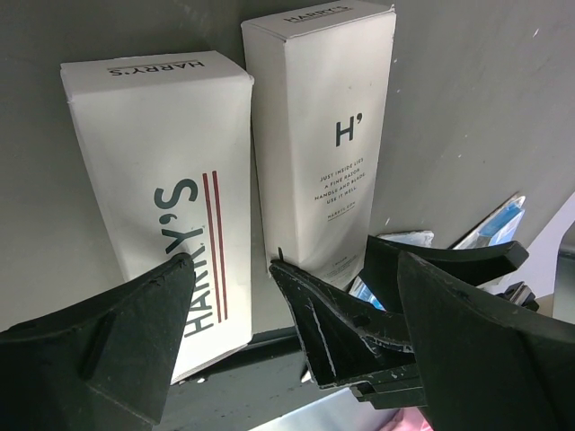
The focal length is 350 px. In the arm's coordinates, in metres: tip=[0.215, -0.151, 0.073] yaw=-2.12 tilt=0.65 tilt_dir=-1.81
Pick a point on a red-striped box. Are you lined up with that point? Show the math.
Red-striped box: pixel (162, 180)
Where the gripper would land, going straight down: (228, 193)
Error right in the image ≈ -0.037 m
Error up in the image ≈ 0.042 m
Image right, in the arm's axes = (cos(yaw), sin(yaw)) = (cos(-2.12), sin(-2.12)) = (-0.522, -0.853)
Image up, in the arm's axes = (-sin(yaw), cos(yaw)) = (0.853, -0.522)
Move = error right × image right + error up × image up = -0.037 × (-0.522, -0.853) + 0.042 × (0.853, -0.522) = (0.055, 0.010) m
Goal = tip + move = (0.215, -0.151) + (0.055, 0.010) = (0.270, -0.141) m
Distance to move = √(0.055² + 0.010²) = 0.056 m
Lined up (within 0.02 m)? 0.056 ≥ 0.02, so no
